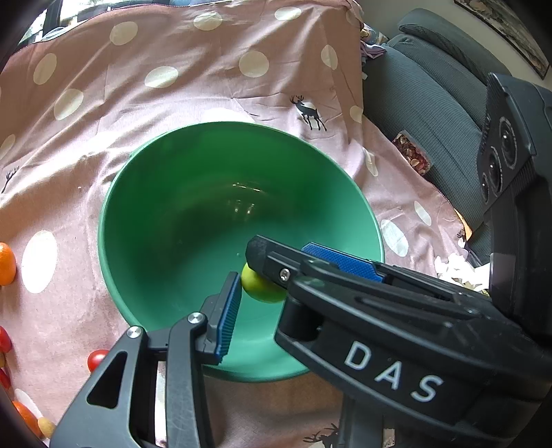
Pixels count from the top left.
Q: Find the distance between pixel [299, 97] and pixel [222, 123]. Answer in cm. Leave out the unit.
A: 32.1
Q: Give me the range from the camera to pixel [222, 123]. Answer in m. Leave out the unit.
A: 0.175
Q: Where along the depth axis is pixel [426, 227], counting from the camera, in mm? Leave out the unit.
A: 381
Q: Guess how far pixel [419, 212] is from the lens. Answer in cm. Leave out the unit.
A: 41.7
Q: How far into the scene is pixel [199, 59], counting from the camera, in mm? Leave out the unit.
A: 322
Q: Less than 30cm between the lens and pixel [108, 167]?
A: Yes
